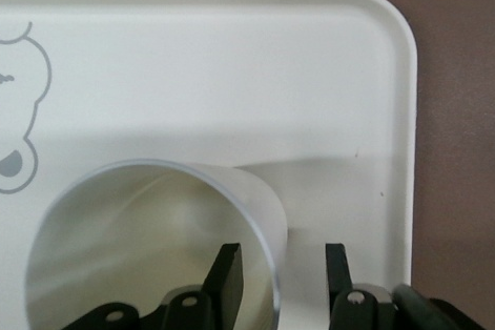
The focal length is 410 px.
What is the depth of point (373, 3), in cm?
18.5
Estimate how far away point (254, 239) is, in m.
0.19
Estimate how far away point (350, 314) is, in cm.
10.9
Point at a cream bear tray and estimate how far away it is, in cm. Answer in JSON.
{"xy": [286, 85], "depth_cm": 19.7}
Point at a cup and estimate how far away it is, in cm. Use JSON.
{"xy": [137, 232], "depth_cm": 16.7}
